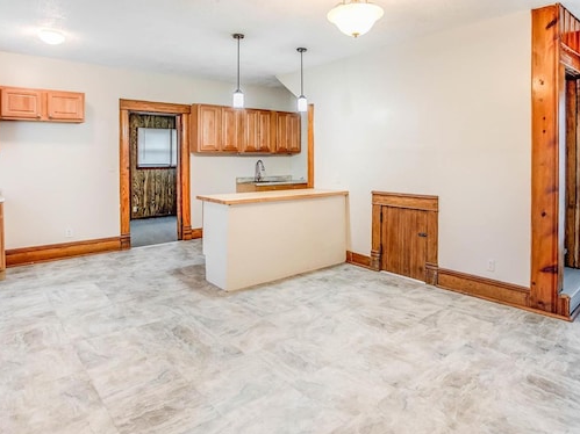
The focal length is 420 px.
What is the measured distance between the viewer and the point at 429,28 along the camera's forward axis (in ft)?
14.0

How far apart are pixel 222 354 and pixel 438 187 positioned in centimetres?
291

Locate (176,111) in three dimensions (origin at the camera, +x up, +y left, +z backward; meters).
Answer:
(1.69, 1.84, -6.86)

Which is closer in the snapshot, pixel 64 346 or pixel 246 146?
pixel 64 346

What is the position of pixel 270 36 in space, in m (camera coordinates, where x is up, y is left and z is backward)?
(1.96, 0.21, -4.62)

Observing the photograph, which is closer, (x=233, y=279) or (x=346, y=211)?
(x=233, y=279)

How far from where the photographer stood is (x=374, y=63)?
5.14m

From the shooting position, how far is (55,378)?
8.69 ft

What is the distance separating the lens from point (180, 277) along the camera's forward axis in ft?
16.2

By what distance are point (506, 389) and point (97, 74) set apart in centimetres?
621

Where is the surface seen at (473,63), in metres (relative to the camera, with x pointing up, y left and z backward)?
(1.51, -1.80, -4.15)

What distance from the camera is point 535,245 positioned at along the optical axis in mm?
3799

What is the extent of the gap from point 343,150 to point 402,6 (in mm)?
2192

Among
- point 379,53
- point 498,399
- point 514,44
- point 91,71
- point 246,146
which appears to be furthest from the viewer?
point 246,146

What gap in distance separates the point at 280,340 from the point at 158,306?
55.2 inches

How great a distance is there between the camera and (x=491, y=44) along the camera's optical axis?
401 centimetres

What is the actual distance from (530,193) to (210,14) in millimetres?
3356

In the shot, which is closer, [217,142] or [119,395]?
[119,395]

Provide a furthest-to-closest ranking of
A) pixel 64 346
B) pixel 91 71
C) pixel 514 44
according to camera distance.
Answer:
1. pixel 91 71
2. pixel 514 44
3. pixel 64 346

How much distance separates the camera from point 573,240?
455 centimetres

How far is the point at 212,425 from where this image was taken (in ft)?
7.11

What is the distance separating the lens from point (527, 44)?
12.3 ft

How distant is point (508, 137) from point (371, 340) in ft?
7.62
